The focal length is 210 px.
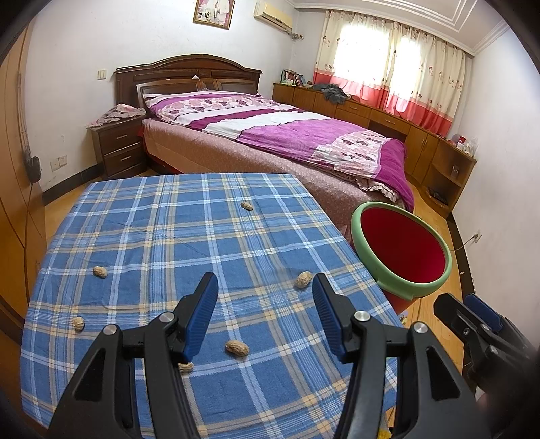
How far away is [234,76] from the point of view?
2198mm

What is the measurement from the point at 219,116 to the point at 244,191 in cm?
119.5

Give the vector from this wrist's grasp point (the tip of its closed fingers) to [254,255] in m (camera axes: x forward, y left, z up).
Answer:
(0.179, 0.020, -0.014)

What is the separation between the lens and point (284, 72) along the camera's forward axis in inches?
117.31

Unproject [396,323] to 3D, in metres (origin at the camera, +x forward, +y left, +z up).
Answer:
(0.234, -0.187, -0.145)

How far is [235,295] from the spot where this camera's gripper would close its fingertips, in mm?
138

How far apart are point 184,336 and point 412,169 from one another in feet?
10.258

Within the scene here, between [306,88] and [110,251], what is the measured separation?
3.451 meters

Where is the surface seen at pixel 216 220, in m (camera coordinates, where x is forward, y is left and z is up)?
(0.361, 0.091, 0.005)

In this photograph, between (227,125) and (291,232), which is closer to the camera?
(291,232)

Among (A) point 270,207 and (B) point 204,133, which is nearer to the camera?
(A) point 270,207

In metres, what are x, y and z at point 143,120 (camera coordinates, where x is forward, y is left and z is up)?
(1.348, 1.037, 0.855)

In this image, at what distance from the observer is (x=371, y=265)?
1.025ft

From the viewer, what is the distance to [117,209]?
336 millimetres

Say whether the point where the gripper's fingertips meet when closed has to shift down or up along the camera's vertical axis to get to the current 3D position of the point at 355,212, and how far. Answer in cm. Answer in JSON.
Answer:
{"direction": "up", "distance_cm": 5.6}

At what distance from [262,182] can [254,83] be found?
281.0 cm

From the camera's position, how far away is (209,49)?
1720 mm

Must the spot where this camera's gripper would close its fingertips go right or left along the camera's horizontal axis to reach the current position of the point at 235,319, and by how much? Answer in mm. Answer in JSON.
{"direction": "left", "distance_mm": 38}

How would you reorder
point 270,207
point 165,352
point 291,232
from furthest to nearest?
point 270,207, point 291,232, point 165,352

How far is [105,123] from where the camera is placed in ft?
3.648

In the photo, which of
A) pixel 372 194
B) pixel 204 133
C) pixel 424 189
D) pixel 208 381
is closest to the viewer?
pixel 208 381

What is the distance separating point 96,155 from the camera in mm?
1292

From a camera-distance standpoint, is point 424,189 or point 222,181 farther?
point 424,189

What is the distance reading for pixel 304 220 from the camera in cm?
40.1

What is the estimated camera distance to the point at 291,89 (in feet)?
9.572

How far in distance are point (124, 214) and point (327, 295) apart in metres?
0.391

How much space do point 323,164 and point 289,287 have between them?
27.15 inches
